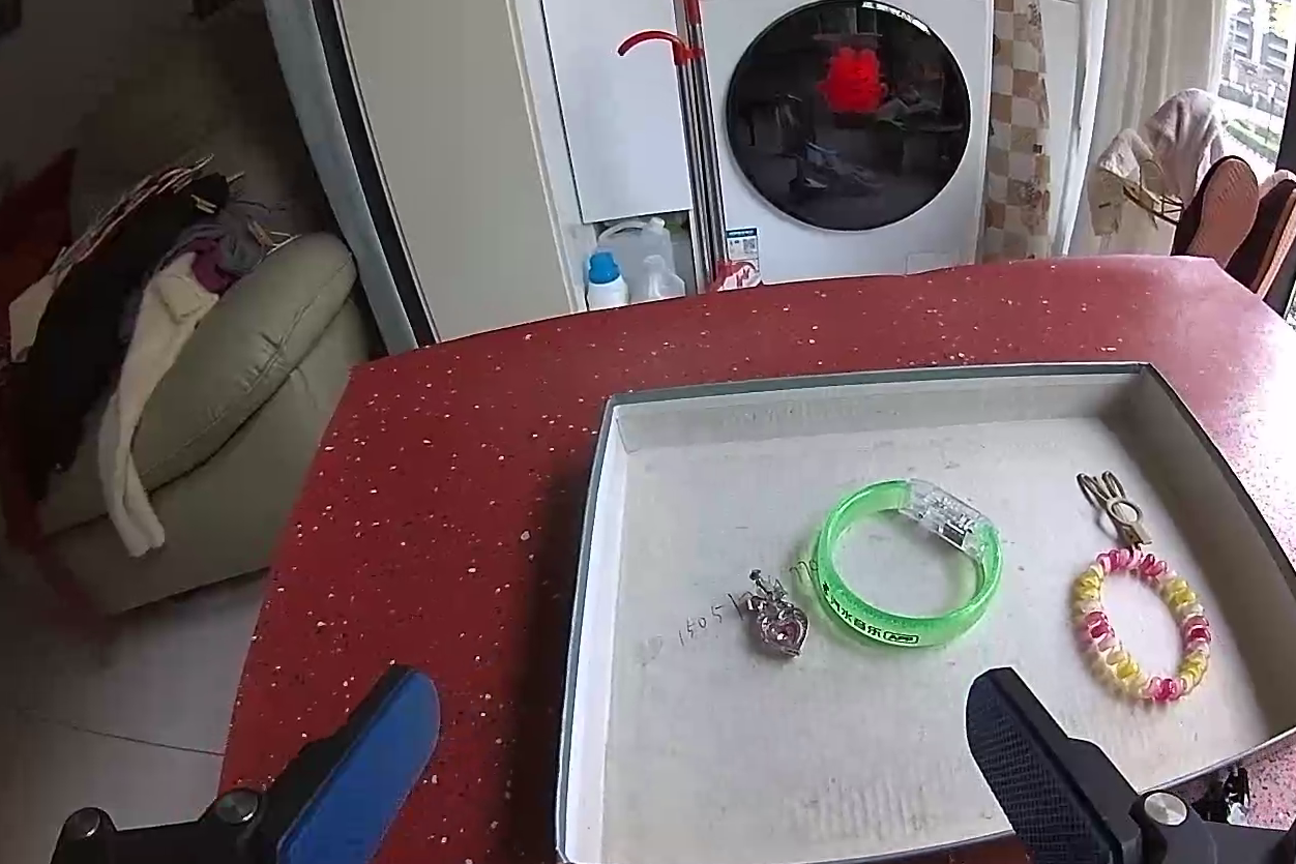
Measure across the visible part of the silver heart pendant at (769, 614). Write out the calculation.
Physical size ≈ 3.0 cm
Opposite edges: (750, 591), (800, 652)
Size in pixels = √((800 - 750)² + (652 - 591)²) = 79 px
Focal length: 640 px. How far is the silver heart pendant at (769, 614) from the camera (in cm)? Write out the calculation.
Distance = focal length × physical size / size in pixels = 640 × 3.0 / 79 = 24.3 cm
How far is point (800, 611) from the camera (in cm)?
24.0
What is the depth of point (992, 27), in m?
0.910
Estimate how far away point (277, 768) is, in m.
0.210
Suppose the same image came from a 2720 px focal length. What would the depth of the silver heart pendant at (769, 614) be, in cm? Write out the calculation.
Distance = focal length × physical size / size in pixels = 2720 × 3.0 / 79 = 103.3 cm
